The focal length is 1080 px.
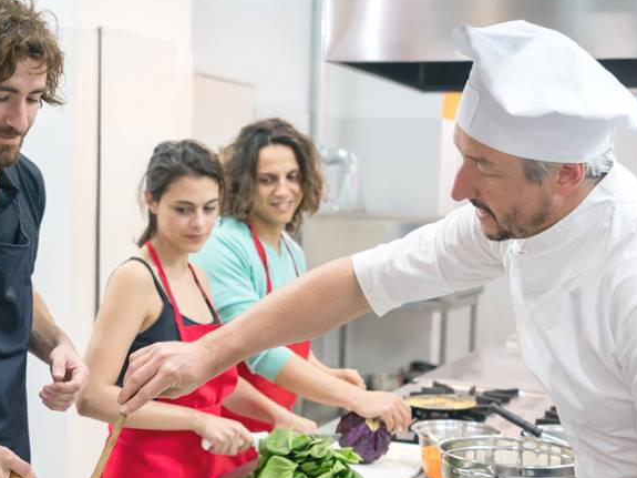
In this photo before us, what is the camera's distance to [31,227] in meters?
2.18

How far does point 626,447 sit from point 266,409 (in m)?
1.35

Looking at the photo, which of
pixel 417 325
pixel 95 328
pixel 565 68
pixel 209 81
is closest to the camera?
pixel 565 68

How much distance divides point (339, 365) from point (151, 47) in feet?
10.3

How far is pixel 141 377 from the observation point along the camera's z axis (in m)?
1.82

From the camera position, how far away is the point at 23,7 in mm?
1999

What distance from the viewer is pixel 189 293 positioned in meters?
2.68

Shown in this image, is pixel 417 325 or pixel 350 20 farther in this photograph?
pixel 417 325

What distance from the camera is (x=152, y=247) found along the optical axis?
2630 mm

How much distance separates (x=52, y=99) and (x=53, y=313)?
5.97 feet

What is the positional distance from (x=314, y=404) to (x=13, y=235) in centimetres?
450

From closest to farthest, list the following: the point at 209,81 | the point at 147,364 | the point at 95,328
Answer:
1. the point at 147,364
2. the point at 95,328
3. the point at 209,81

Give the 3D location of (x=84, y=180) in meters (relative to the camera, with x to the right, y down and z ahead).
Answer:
(-0.85, -0.22, 3.90)

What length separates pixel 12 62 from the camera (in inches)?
76.0

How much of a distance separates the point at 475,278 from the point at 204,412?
84 cm

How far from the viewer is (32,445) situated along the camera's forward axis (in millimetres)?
3965

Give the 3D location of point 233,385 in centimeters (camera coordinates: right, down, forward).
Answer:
(-21, 37, 270)

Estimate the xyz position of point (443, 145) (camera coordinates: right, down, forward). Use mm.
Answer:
(866, -644, 7727)

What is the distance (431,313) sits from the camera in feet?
21.5

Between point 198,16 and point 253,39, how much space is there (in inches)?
25.3

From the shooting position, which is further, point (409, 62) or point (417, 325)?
point (417, 325)

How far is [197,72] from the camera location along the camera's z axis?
5.47 metres
